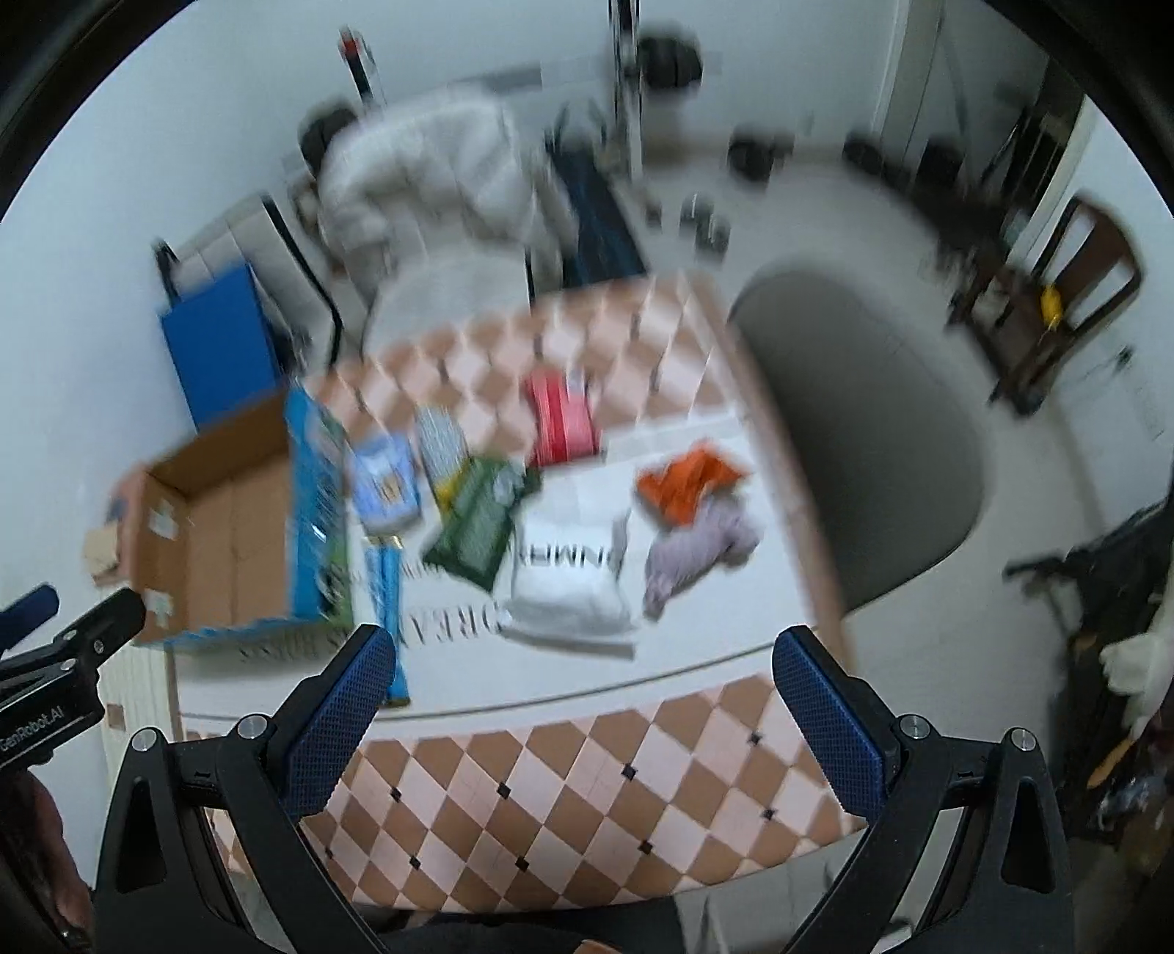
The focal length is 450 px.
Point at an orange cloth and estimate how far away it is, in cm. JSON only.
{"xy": [687, 481], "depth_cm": 42.8}
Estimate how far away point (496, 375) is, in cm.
52.9
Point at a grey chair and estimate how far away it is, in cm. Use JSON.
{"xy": [859, 426], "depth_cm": 40.7}
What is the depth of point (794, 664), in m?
0.104
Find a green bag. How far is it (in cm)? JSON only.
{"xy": [478, 522], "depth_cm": 45.6}
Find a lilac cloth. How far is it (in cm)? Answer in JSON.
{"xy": [698, 551], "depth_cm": 41.7}
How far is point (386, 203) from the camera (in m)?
0.848
